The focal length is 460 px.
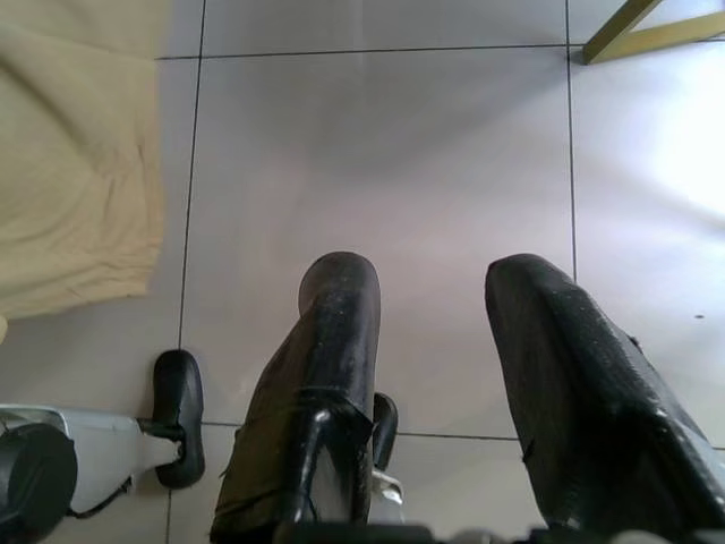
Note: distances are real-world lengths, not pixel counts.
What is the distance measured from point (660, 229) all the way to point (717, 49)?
0.27 metres

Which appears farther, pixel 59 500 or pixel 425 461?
pixel 425 461

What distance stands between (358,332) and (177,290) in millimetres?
640

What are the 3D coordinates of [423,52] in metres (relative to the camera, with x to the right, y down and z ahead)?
(0.089, -0.306, 0.657)

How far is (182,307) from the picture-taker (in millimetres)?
651

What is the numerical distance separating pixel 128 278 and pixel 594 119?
2.299ft

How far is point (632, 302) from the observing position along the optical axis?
2.041 ft

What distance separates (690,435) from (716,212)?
0.74 meters

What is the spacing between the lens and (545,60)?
2.133 feet

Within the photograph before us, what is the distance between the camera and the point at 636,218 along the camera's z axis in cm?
63.7

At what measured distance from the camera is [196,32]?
2.226 ft

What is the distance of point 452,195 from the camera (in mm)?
641

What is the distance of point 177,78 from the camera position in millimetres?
670

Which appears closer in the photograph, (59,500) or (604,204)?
(59,500)

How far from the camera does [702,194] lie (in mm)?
641

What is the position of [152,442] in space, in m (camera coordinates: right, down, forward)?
(-0.242, 0.206, 0.523)

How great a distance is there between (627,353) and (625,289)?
2.136 ft

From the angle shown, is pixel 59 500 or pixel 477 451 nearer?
pixel 59 500

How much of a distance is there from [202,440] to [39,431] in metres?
0.34

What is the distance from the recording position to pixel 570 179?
25.25 inches

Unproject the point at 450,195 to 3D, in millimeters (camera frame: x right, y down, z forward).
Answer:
(125, -97, 641)
